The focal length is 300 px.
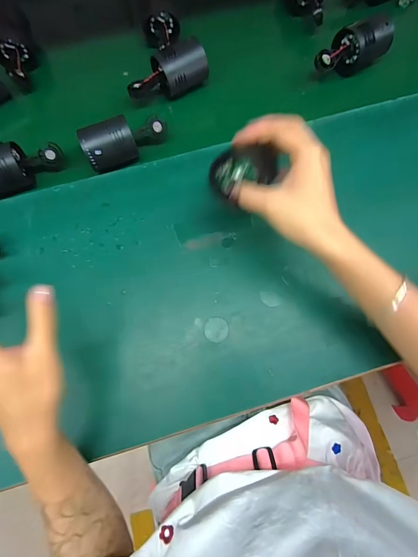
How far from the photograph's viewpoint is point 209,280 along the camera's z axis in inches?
14.94

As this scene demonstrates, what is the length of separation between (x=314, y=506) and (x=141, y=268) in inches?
11.77

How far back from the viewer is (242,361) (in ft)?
1.175

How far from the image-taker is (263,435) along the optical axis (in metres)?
0.391

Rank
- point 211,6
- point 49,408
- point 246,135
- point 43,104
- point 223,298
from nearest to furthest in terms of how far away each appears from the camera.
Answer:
point 49,408 < point 246,135 < point 223,298 < point 43,104 < point 211,6

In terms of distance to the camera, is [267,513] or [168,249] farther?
[168,249]

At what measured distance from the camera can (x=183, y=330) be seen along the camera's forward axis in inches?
14.40

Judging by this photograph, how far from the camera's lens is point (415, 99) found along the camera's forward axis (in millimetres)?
447

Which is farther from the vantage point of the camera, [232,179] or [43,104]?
[43,104]

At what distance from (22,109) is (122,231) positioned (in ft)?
0.973

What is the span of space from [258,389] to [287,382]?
3.5cm

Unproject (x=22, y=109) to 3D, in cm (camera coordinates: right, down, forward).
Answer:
(-30.1, -27.4, 48.9)

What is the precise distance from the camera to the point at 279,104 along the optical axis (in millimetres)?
941

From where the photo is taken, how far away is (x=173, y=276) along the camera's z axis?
37.9cm

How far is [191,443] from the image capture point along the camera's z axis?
444 millimetres

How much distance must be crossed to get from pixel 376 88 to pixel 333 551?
5.953 feet

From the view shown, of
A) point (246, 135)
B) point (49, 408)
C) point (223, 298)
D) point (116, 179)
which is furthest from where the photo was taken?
point (116, 179)

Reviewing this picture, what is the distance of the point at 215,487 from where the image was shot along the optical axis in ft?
0.991

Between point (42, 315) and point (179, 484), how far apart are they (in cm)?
31.3

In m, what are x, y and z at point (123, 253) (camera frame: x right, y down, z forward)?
(-0.110, -0.033, 0.391)

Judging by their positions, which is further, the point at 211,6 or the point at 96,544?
the point at 211,6

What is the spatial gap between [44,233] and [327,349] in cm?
38.7

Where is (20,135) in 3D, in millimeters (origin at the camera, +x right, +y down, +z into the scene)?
(-314, -238, 504)
